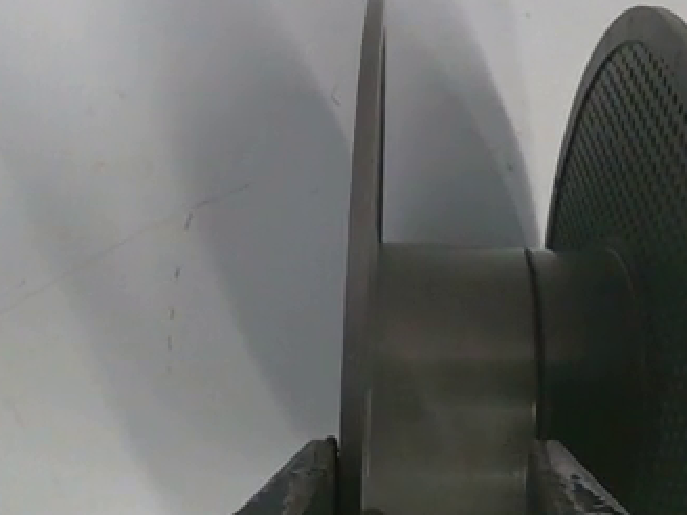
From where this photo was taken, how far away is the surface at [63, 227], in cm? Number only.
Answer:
34.8
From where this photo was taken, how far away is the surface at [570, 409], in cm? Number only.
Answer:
17.7
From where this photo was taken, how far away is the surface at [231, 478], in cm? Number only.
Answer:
34.5
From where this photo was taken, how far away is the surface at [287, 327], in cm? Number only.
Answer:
34.1
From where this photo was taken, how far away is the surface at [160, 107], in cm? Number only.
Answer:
34.3
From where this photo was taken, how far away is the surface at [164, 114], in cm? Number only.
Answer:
34.3
